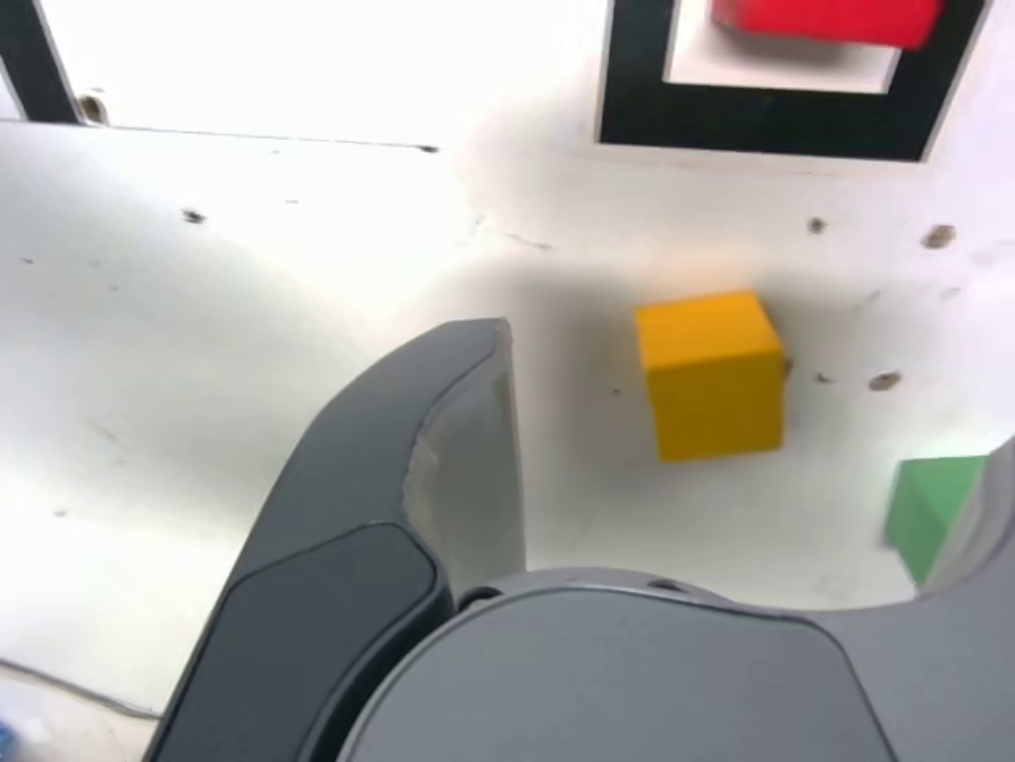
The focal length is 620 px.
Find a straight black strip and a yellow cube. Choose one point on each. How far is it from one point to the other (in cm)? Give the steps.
Straight black strip: pixel (34, 70), depth ≈ 19.5 cm
Yellow cube: pixel (709, 348), depth ≈ 18.8 cm
Difference in the image plane ≈ 23.0 cm
Depth difference = 19.5 - 18.8 = 0.7 cm
Distance = √(difference in the image plane² + depth difference²) = √(23.0² + 0.7²) = 23.0 cm
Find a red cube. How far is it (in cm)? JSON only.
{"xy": [900, 30], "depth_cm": 13.6}
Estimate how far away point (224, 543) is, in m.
0.323
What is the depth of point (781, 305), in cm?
21.4
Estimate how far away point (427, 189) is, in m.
0.204
